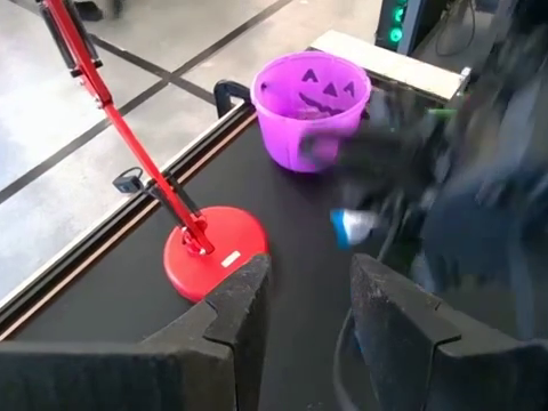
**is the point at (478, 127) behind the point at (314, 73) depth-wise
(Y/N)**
N

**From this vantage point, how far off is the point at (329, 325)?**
473 millimetres

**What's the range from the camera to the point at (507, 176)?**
142 millimetres

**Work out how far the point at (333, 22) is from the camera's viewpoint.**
2592 millimetres

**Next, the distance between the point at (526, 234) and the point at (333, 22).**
2783 millimetres

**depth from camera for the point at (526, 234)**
153 millimetres

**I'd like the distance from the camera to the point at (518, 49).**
170 millimetres

